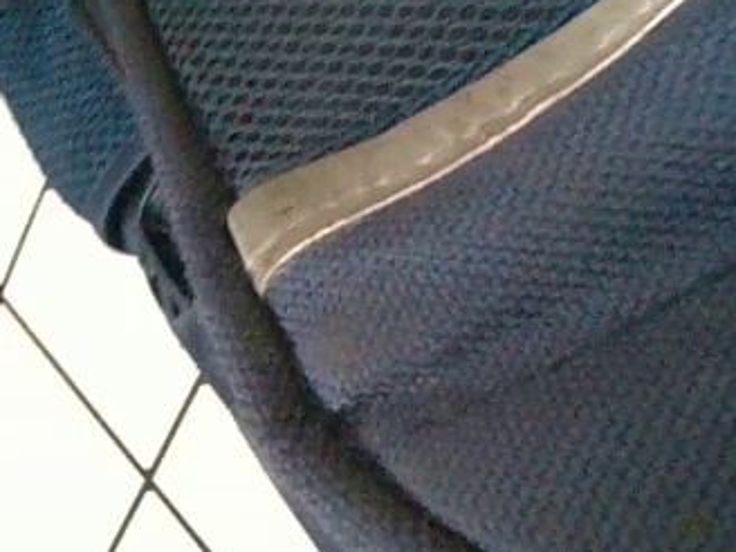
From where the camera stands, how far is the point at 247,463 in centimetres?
24.2

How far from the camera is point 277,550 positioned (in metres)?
0.233

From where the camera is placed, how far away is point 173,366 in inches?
10.31

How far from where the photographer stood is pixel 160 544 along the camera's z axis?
26.1cm

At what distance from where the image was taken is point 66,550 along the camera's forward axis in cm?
28.8

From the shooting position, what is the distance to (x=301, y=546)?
0.749 ft

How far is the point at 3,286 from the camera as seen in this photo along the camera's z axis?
31.9 cm

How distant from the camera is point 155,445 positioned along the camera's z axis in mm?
265
